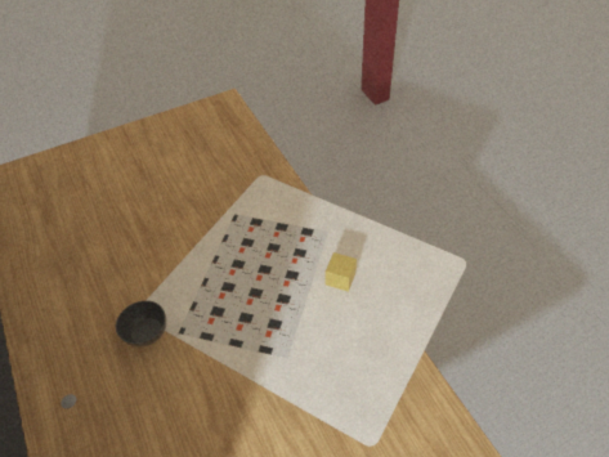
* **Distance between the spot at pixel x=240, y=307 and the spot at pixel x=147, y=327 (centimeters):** 17 cm
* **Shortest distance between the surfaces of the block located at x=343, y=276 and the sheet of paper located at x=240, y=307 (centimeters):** 3 cm
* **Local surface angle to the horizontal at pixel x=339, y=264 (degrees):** 0°
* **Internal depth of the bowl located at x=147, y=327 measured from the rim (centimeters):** 4 cm
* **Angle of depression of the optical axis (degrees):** 51°
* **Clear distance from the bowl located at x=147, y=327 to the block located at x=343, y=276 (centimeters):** 30 cm
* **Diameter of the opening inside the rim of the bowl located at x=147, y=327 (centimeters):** 8 cm
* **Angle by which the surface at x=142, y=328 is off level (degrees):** 1°
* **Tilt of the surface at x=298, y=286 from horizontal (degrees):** 0°
